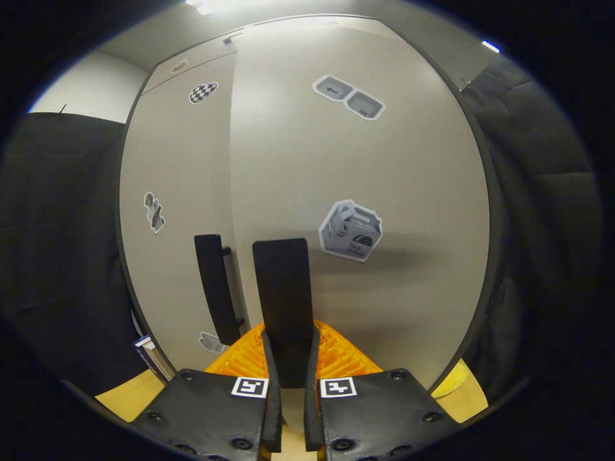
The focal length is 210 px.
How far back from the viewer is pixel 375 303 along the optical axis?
0.465 ft

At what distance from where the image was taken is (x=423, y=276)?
0.448 feet

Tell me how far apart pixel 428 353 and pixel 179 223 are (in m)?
0.30

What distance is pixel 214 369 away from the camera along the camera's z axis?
0.07 metres

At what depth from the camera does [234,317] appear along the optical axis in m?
0.15

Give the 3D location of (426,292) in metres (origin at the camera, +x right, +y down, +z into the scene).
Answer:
(0.095, 0.055, 0.137)

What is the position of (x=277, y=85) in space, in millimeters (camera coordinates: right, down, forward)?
(-23, -142, 134)

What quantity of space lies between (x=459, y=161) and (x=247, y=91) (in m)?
0.19

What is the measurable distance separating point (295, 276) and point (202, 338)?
8.57 inches

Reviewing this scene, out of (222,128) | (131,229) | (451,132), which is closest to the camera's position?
(451,132)

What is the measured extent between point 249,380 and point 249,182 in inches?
5.50

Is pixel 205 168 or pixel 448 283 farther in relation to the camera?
pixel 205 168

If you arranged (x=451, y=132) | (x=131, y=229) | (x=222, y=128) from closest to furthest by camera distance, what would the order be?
(x=451, y=132) → (x=222, y=128) → (x=131, y=229)

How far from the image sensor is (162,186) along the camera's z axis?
19.4 centimetres

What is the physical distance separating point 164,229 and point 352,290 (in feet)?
0.70

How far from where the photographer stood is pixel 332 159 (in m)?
0.14

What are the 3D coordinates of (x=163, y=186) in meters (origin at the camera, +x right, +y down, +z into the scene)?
(-0.167, -0.061, 0.193)

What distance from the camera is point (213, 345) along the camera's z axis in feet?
0.71

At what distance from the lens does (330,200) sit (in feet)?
0.46

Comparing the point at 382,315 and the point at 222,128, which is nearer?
the point at 382,315

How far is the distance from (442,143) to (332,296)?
16.3cm

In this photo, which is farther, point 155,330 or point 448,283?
point 155,330

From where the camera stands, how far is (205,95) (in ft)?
0.57
